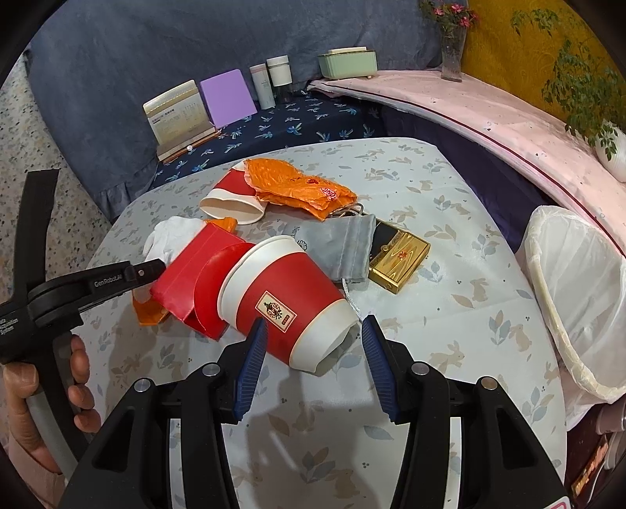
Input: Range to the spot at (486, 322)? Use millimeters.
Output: It's roughly 149 millimeters from the lens.
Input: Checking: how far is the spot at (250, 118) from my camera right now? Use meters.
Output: 0.705 meters.
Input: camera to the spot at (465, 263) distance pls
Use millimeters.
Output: Close to 186 millimeters.
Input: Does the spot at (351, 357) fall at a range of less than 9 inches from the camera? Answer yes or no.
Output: yes
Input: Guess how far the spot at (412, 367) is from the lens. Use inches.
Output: Roughly 3.0 inches.
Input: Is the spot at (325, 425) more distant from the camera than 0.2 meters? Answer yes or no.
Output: no
